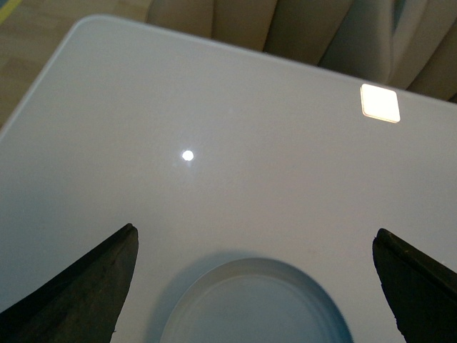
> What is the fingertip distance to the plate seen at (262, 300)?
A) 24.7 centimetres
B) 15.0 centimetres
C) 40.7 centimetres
A
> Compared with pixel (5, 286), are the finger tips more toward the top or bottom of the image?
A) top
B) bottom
A
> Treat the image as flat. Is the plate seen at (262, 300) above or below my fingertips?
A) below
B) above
A
